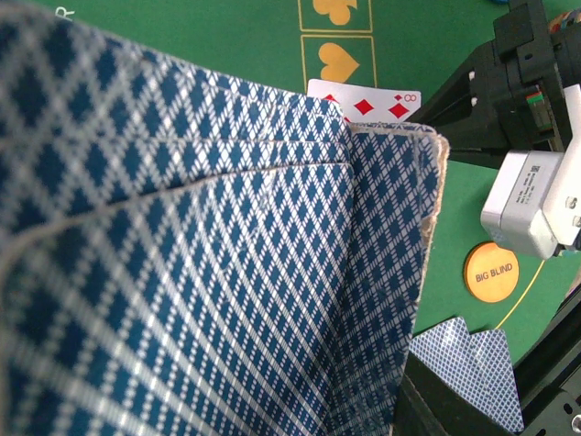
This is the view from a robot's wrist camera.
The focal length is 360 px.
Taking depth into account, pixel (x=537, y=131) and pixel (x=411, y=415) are 18.0 cm apart.
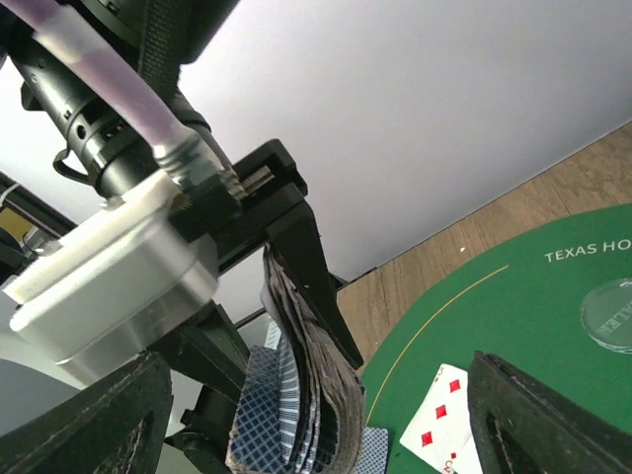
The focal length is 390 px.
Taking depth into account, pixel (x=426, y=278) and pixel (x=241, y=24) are 38.1 cm apart.
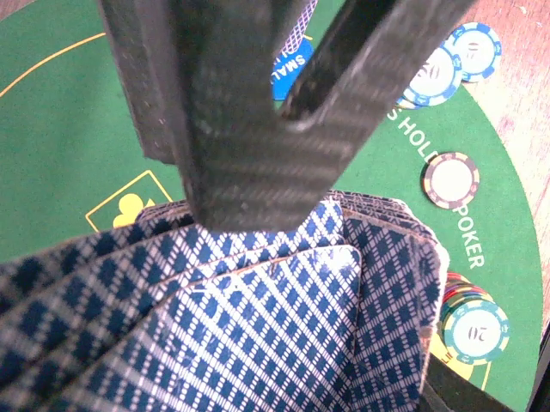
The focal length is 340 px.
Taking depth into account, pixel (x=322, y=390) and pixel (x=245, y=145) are 5.8 cm apart.
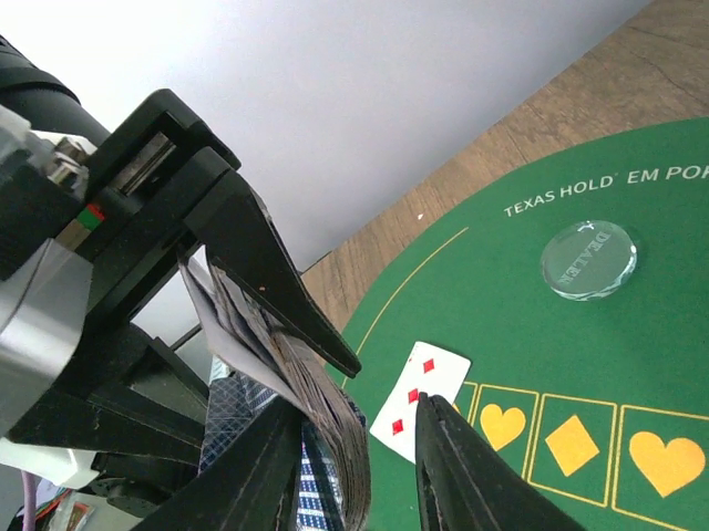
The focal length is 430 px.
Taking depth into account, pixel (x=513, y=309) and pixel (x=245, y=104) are 36.6 cm apart.
